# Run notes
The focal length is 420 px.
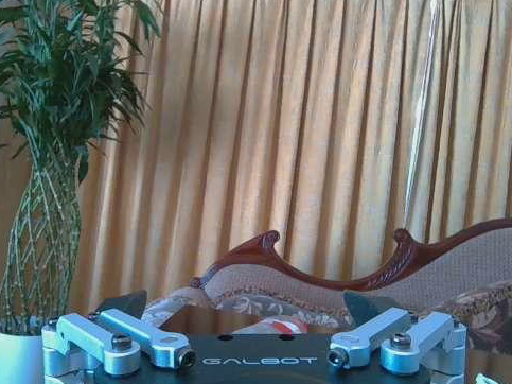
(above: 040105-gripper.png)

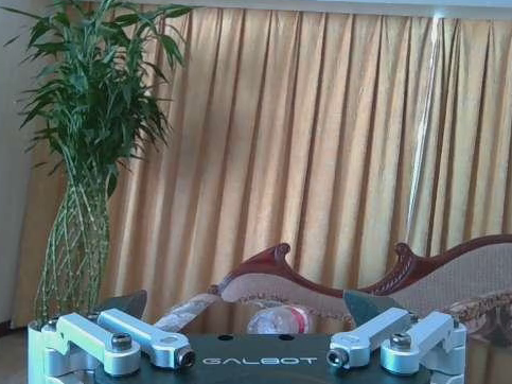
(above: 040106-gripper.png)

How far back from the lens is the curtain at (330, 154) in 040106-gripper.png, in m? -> 2.58 m
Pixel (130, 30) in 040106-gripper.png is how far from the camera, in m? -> 2.40 m
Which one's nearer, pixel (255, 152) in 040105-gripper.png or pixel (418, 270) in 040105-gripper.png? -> pixel (418, 270) in 040105-gripper.png
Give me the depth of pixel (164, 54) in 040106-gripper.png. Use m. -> 2.73 m
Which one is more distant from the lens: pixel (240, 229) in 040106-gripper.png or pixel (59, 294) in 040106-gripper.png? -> pixel (240, 229) in 040106-gripper.png
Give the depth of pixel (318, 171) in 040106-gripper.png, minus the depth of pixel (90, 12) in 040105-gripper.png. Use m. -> 0.68 m
